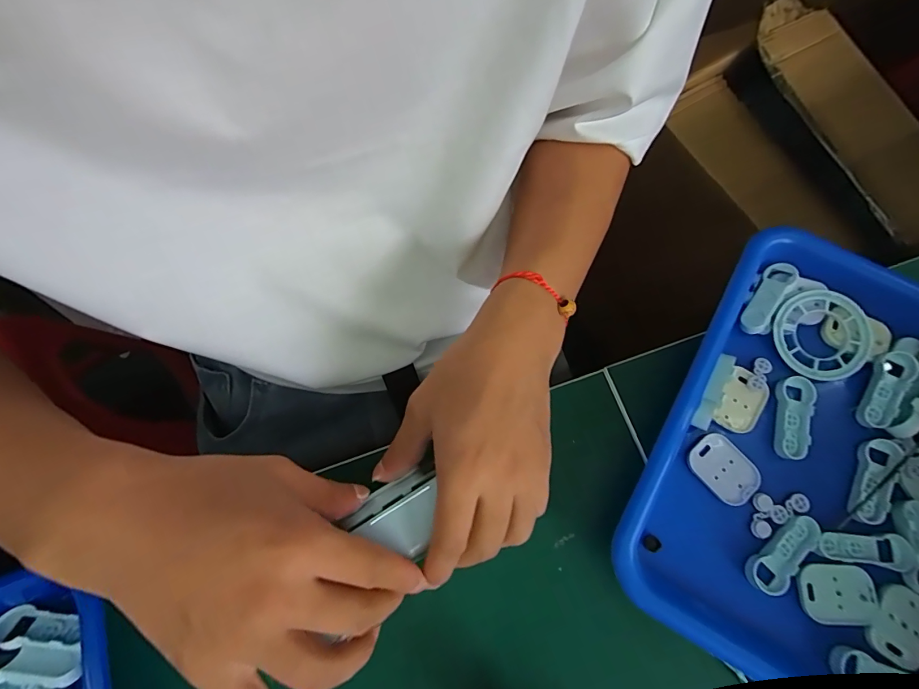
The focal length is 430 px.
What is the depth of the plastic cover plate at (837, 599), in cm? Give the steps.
Opposite edges: (799, 594), (877, 595)
Real span ≈ 4.3 cm
Apparent span = √((877 - 799)² + (595 - 594)²) = 78 px
Distance = focal length · real span / apparent span = 430 · 4.3 / 78 = 23.7 cm
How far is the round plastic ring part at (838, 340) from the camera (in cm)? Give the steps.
Opposite edges: (772, 334), (872, 334)
Real span ≈ 6.3 cm
Apparent span = 872 - 772 = 100 px
Distance = focal length · real span / apparent span = 430 · 6.3 / 100 = 27.1 cm
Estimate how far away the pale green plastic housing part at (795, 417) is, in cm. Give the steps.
Opposite edges: (797, 375), (793, 460)
Real span ≈ 5.2 cm
Apparent span = √((797 - 793)² + (460 - 375)²) = 85 px
Distance = focal length · real span / apparent span = 430 · 5.2 / 85 = 26.3 cm
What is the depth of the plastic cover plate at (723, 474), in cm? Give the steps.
Opposite edges: (697, 442), (751, 496)
Real span ≈ 4.6 cm
Apparent span = √((751 - 697)² + (496 - 442)²) = 76 px
Distance = focal length · real span / apparent span = 430 · 4.6 / 76 = 26.0 cm
